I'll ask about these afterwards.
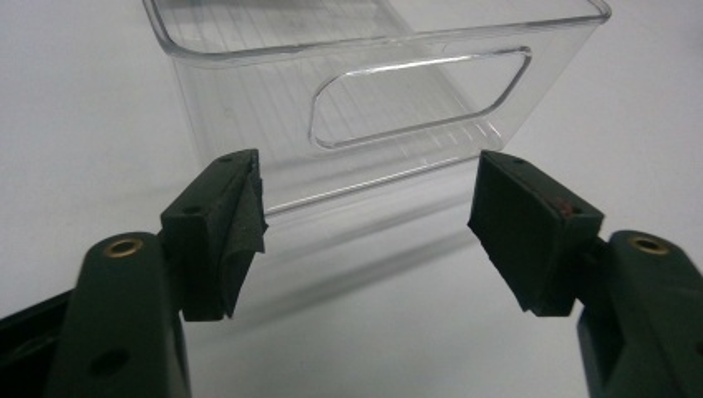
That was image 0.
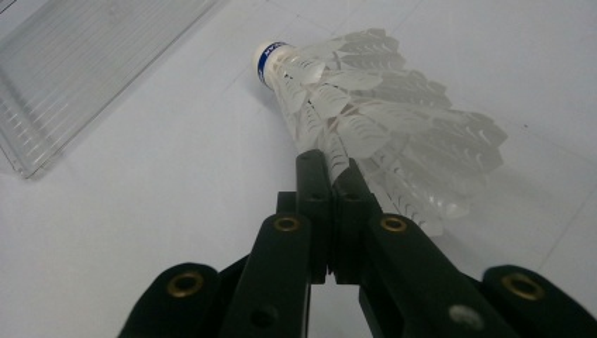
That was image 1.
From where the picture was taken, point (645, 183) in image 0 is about 206 mm away.
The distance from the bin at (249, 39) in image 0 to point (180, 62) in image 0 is 149 mm.
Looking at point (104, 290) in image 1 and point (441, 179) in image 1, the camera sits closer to point (441, 179) in image 1.
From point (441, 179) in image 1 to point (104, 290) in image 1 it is 173 mm.
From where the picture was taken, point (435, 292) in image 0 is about 147 mm away.
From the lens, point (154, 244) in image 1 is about 163 mm away.
